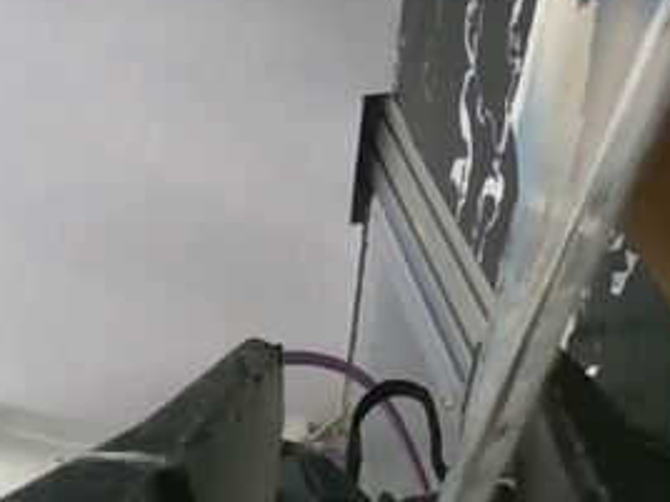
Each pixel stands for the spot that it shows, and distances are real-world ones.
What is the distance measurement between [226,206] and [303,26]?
12.5cm

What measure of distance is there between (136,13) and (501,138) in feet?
0.743

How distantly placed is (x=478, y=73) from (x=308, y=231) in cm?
23.5

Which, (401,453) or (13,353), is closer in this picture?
(401,453)

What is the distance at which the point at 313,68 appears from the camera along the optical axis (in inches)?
24.58

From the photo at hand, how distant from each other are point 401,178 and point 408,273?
2.13 inches

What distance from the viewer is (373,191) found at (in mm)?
682

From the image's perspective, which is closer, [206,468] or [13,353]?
[206,468]

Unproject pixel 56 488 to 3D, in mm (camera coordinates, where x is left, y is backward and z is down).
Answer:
(23, -95, 20)

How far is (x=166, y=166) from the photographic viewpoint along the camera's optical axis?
0.642 meters

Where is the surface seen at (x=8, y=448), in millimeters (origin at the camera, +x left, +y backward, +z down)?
(104, -363, 64)

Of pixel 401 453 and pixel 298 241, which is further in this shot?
pixel 298 241

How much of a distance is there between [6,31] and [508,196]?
0.929ft

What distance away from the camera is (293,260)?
0.706 m

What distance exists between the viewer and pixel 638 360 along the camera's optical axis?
35.4 centimetres

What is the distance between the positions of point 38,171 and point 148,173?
0.197 feet

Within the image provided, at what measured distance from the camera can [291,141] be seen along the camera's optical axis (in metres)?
0.649

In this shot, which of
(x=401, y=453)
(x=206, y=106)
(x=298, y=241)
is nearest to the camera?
(x=401, y=453)

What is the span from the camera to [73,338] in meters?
0.703

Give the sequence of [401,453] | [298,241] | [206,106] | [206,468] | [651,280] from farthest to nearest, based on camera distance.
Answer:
[298,241]
[206,106]
[401,453]
[651,280]
[206,468]

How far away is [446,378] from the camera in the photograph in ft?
1.836

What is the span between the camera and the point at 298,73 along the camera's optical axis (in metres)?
0.624

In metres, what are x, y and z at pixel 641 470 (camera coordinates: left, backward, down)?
(-0.027, -0.093, 0.019)
